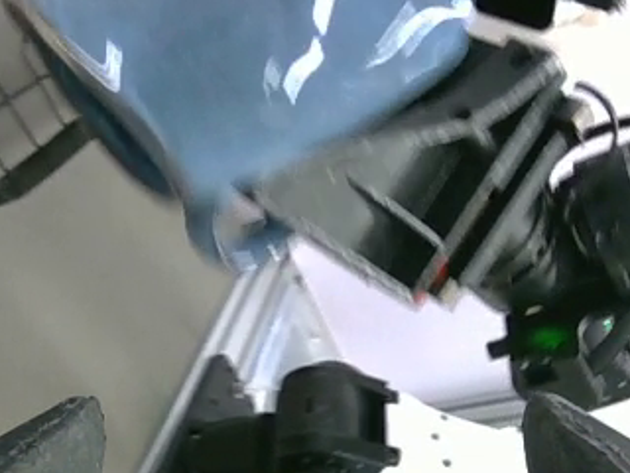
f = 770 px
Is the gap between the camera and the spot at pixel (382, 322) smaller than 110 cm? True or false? true
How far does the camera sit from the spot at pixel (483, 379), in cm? approx. 89.3 cm
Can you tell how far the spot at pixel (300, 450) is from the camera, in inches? approx. 18.9 in
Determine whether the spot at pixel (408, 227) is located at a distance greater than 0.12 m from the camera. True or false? true
